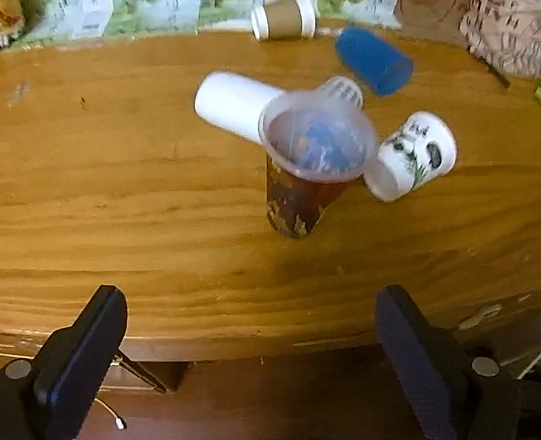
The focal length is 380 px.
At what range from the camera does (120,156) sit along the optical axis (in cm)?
37.1

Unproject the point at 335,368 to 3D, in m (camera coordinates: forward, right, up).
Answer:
(0.973, 0.179, -0.407)

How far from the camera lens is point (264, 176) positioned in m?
0.377

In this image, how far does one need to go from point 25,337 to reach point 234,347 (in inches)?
7.34

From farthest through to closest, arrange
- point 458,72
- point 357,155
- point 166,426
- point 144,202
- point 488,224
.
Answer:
point 166,426 → point 458,72 → point 488,224 → point 144,202 → point 357,155

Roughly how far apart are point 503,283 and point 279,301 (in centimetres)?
23.8

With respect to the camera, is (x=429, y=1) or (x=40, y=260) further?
(x=429, y=1)

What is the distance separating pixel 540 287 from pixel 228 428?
800 millimetres

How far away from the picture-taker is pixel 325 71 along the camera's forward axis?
48.7 cm

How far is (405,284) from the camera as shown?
1.083ft

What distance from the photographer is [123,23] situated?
0.513m

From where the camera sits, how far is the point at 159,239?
326 millimetres

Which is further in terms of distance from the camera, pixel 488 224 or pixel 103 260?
pixel 488 224

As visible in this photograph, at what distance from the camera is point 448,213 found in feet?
1.244

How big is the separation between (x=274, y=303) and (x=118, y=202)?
173 mm

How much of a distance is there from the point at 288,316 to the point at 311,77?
0.319 meters

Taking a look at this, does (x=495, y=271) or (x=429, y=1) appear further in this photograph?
(x=429, y=1)

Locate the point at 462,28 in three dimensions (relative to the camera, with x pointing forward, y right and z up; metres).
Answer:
(0.621, 0.396, 0.376)

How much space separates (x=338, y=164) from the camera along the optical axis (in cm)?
30.0

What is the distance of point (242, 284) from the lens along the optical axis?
31.4cm

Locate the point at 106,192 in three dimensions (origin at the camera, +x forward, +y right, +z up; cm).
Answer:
(34.5, -16.0, 2.5)

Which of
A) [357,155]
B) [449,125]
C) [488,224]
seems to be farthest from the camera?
[449,125]

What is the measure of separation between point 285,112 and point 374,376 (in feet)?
2.970
